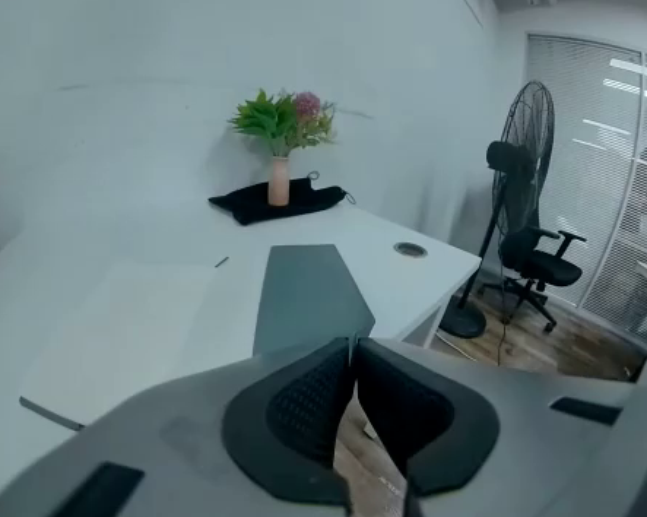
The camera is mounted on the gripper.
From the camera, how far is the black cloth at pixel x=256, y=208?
49.6 centimetres
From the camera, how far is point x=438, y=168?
125.1 centimetres
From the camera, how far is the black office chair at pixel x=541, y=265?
102.0 centimetres
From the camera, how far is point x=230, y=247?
35.6 centimetres
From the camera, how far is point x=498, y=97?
130.2 centimetres
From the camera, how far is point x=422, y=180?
118.3 centimetres
